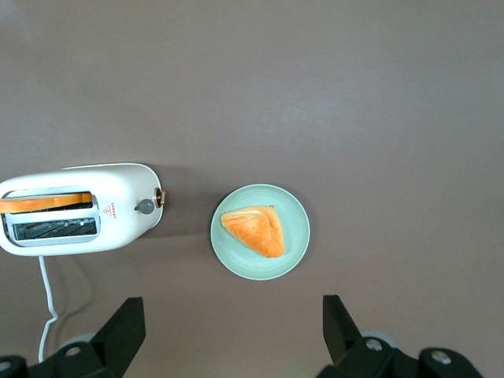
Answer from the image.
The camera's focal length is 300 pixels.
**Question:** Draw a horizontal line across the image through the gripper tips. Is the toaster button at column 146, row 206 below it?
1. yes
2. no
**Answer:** 2

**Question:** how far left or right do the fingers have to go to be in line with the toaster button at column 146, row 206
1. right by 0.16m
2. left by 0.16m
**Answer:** 2

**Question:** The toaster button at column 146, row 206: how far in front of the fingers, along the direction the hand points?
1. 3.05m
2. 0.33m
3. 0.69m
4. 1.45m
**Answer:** 2

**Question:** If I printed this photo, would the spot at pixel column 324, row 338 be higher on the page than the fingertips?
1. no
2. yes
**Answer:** 1

